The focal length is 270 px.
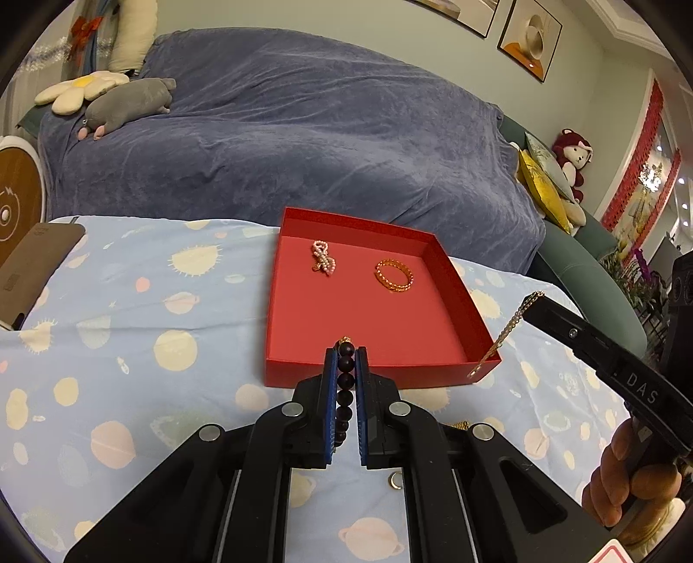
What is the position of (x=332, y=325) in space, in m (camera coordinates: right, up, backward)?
(-0.017, -0.037, -0.295)

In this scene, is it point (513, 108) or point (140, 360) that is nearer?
point (140, 360)

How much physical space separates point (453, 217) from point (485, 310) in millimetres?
595

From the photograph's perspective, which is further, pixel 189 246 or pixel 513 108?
pixel 513 108

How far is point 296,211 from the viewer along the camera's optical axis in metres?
0.361

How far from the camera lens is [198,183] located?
2.194 feet

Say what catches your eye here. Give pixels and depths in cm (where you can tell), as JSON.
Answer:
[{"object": "sofa", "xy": [303, 142], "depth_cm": 75.8}, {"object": "gold beaded bracelet", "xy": [393, 275]}, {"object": "gold chain", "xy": [504, 334]}, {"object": "counter", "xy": [130, 311], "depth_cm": 21.6}, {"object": "dark bead bracelet", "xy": [345, 390]}, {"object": "open red tray", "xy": [451, 281], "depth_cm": 36.2}]

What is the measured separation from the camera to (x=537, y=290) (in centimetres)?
52.7

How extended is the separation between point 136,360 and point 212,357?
80 millimetres

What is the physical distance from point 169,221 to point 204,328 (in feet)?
0.705

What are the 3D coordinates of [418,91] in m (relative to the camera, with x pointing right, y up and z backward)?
(0.357, 1.012, -1.048)

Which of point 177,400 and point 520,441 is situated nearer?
point 177,400

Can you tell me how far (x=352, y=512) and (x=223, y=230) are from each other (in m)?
0.374

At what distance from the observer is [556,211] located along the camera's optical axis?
1115 mm

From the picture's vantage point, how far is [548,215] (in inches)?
45.11

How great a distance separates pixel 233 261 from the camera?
31.7 cm

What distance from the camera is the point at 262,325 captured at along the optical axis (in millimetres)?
266

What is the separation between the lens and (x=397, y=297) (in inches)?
14.07
